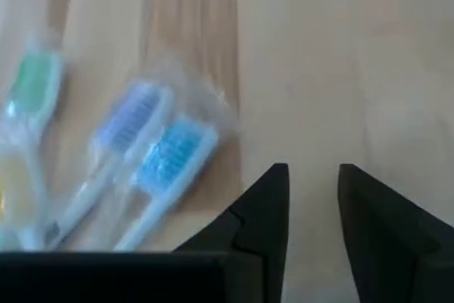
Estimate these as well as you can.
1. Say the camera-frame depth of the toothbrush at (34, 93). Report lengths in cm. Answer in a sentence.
From the viewpoint of this photo, the toothbrush at (34, 93) is 16.3 centimetres away.
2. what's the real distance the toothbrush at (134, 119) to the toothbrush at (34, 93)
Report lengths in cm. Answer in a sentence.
The distance separating the toothbrush at (134, 119) and the toothbrush at (34, 93) is roughly 6.8 centimetres.
